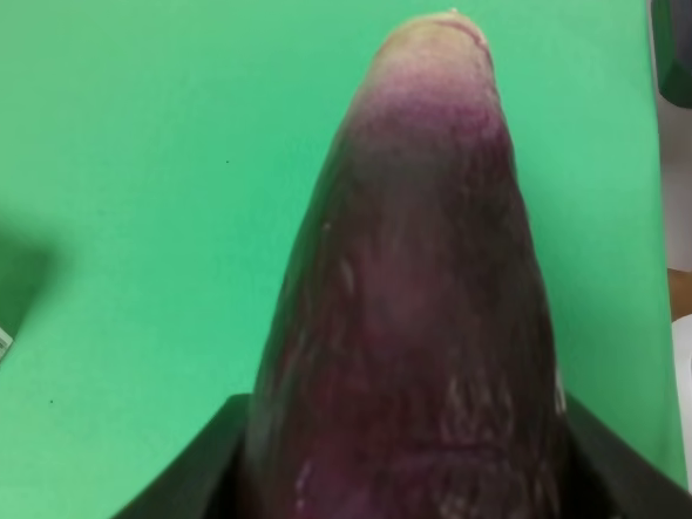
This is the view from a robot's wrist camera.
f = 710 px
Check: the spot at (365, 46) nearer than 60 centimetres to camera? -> Yep.
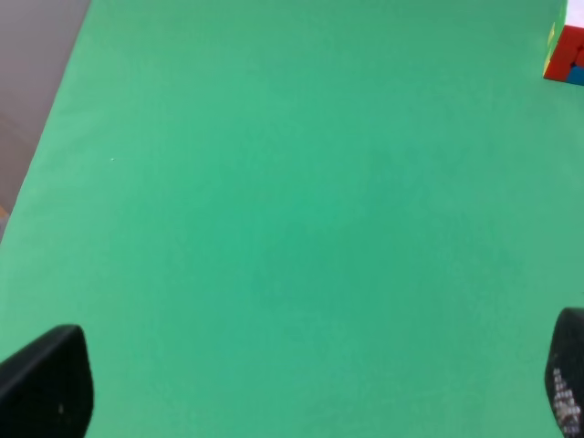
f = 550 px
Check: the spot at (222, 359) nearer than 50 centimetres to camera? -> Yep.
